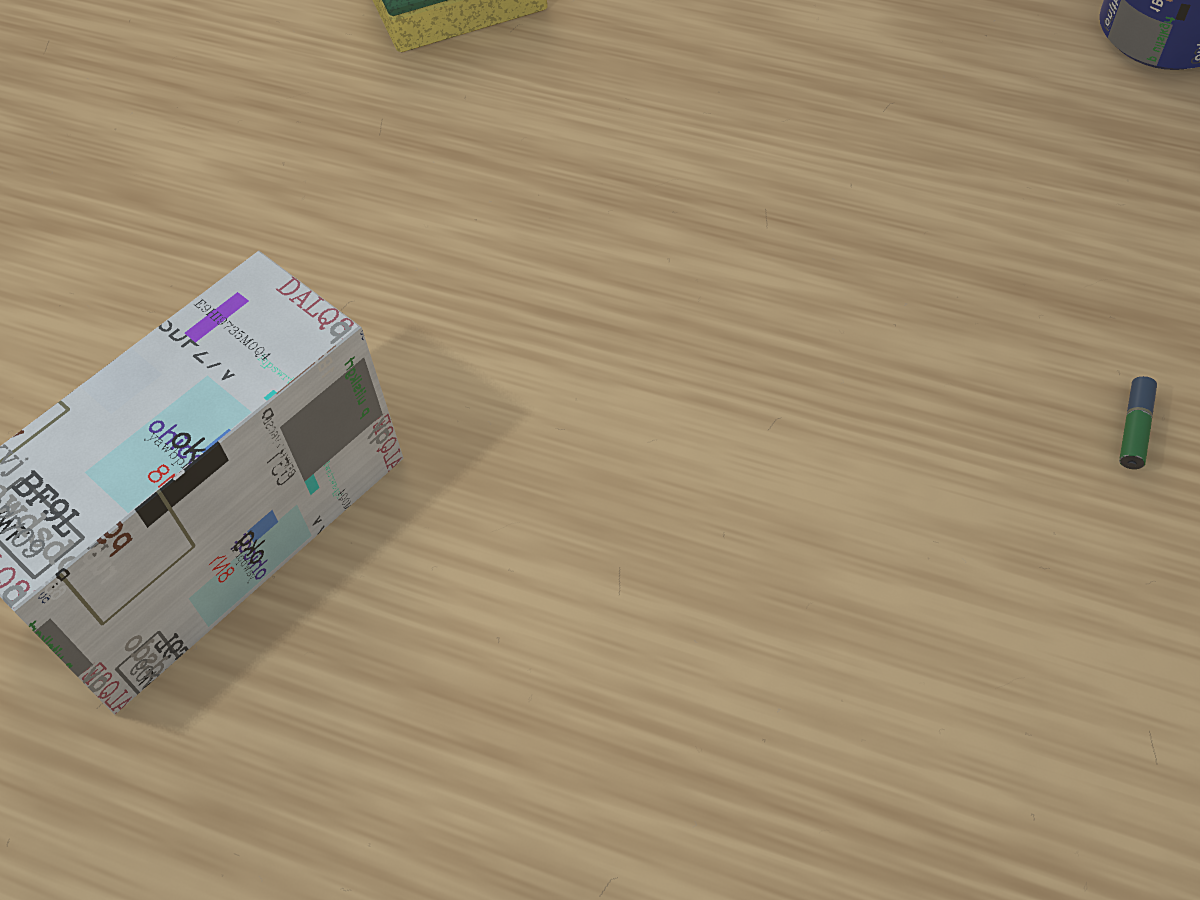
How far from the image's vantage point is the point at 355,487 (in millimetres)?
551

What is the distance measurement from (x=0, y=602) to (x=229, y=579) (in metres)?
0.106

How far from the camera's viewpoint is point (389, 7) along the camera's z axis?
2.271 ft

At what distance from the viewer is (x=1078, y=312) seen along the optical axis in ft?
1.958

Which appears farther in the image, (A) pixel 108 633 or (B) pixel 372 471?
(B) pixel 372 471

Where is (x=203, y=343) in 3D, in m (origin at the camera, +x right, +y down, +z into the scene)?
(-0.151, -0.041, 0.488)

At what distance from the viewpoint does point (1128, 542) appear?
530mm

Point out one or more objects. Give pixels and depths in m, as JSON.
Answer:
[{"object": "battery", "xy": [1138, 423], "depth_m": 0.549}]

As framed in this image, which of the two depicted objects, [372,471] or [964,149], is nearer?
[372,471]

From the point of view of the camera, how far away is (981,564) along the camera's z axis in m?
0.527

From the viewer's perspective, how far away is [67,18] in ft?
2.455

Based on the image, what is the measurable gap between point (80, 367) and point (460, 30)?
283mm

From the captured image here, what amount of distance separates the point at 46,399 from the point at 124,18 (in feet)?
0.899

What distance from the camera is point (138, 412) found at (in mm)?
472

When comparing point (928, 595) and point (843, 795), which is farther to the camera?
point (928, 595)

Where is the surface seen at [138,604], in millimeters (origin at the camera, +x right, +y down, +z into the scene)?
(-173, 58, 479)

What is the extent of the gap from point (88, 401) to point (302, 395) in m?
0.078

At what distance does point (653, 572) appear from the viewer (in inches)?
20.95
